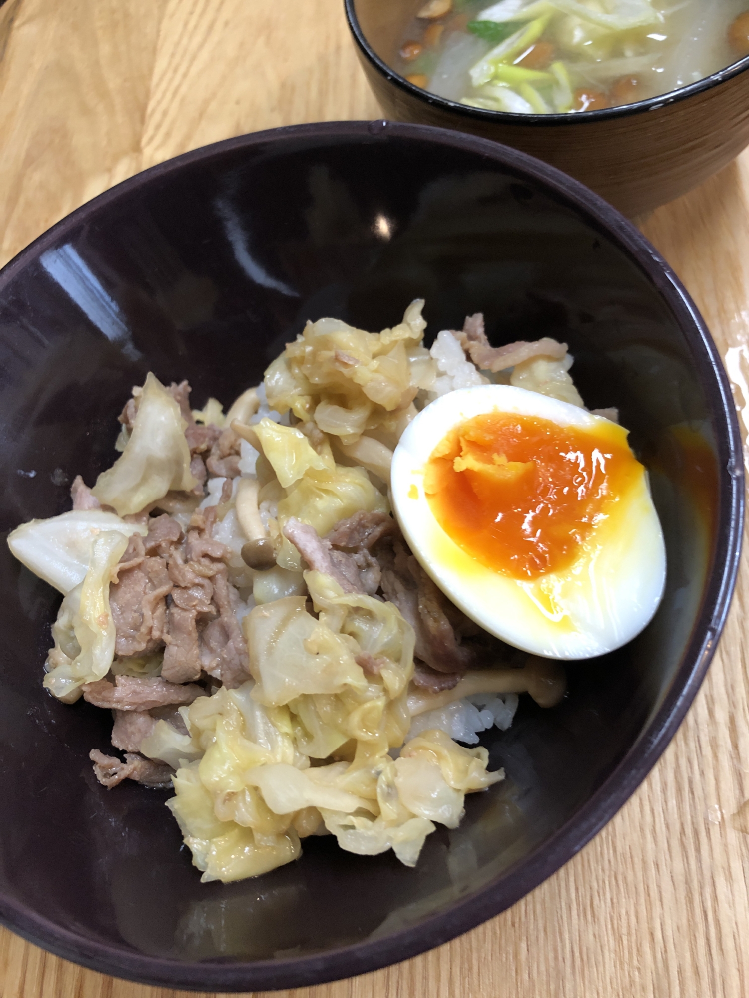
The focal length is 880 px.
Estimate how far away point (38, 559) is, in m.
0.168
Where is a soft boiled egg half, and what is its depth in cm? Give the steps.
Pixel: (532, 520)
Edges: (422, 410), (642, 627)
Apparent size = √((642 − 422)² + (627 − 410)²) = 309 px
Physical size ≈ 5.5 cm
Depth = focal length × physical size ÷ apparent size = 880 × 5.5 ÷ 309 = 15.7 cm
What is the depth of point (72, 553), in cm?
17.0
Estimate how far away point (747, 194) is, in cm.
21.4
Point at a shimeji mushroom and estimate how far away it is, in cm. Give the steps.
Pixel: (498, 680)
Edges: (408, 698), (564, 674)
Apparent size = √((564 − 408)² + (698 − 674)²) = 158 px
Physical size ≈ 2.9 cm
Depth = focal length × physical size ÷ apparent size = 880 × 2.9 ÷ 158 = 16.2 cm
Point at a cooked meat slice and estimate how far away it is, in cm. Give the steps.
Pixel: (423, 611)
Edges: (383, 546), (457, 671)
Apparent size = √((457 − 383)² + (671 − 546)²) = 145 px
Physical size ≈ 2.6 cm
Depth = focal length × physical size ÷ apparent size = 880 × 2.6 ÷ 145 = 15.8 cm
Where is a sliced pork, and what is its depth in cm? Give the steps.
Pixel: (139, 692)
Edges: (83, 692), (204, 692)
Apparent size = 204 − 83 = 121 px
Physical size ≈ 2.2 cm
Depth = focal length × physical size ÷ apparent size = 880 × 2.2 ÷ 121 = 16.0 cm
